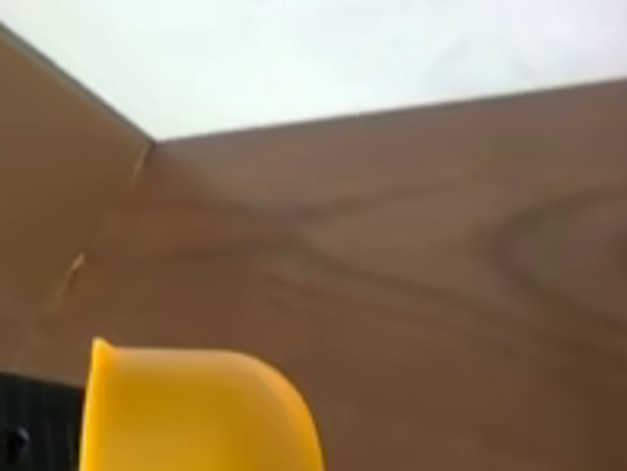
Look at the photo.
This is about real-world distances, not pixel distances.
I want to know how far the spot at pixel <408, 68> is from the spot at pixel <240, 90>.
Approximately 7.4 in.
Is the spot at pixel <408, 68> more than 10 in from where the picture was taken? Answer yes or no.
Yes.
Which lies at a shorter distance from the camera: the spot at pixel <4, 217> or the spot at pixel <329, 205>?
Looks like the spot at pixel <329, 205>.
